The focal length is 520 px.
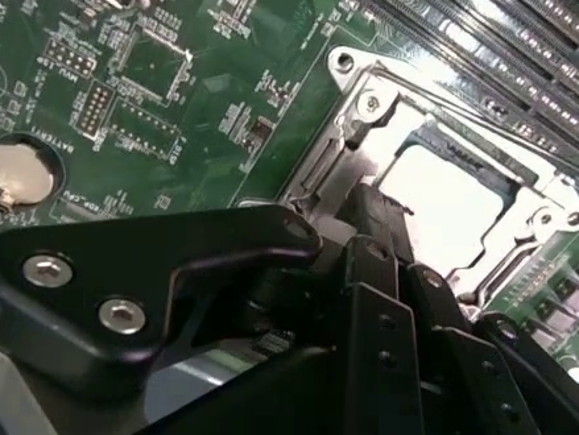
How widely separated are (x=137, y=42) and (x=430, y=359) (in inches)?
4.65

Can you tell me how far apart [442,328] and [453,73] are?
8.4 centimetres

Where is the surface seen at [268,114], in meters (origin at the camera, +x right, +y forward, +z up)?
(-0.006, 0.162, 0.031)

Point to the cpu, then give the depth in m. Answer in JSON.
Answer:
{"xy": [449, 201], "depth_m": 0.163}

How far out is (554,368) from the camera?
0.11 metres

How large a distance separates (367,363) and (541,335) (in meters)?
0.14

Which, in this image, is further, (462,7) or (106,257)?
(462,7)

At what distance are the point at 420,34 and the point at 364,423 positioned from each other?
0.12 metres

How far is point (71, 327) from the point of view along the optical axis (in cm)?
6.7

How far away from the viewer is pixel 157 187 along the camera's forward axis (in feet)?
0.57

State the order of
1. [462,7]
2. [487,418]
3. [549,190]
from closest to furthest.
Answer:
[487,418] < [462,7] < [549,190]

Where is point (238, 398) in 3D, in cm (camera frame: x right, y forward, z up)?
(-0.7, 7.2, -2.5)

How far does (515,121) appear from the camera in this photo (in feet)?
0.52

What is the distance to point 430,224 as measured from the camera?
167 mm

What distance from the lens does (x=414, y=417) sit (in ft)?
0.23

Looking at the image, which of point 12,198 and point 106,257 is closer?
point 106,257

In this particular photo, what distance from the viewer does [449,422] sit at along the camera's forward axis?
8.2 cm

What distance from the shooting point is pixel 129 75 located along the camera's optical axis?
0.520ft
